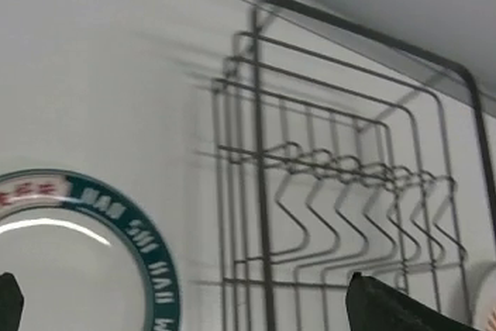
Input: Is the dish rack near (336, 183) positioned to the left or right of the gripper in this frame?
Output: Right, that's it.
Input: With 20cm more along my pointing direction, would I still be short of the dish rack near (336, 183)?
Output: Yes
